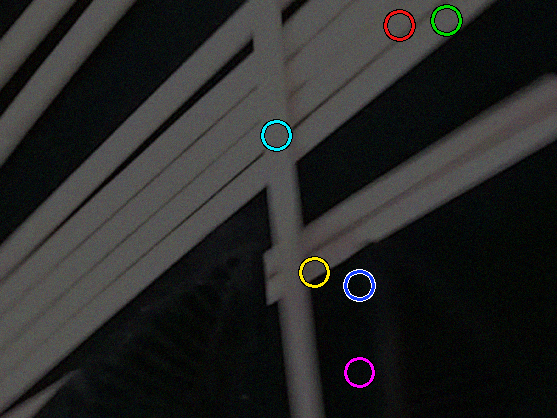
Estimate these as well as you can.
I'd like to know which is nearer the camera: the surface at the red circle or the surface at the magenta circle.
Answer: surface at the red circle
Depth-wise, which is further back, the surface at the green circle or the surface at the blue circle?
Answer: surface at the blue circle
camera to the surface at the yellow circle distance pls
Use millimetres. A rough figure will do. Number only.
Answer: 149
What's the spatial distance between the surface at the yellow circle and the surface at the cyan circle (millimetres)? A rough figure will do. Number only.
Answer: 35
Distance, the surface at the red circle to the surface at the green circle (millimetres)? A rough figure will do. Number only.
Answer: 10
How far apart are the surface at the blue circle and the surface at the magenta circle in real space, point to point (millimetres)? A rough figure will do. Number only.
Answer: 25
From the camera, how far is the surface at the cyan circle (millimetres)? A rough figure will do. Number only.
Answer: 136
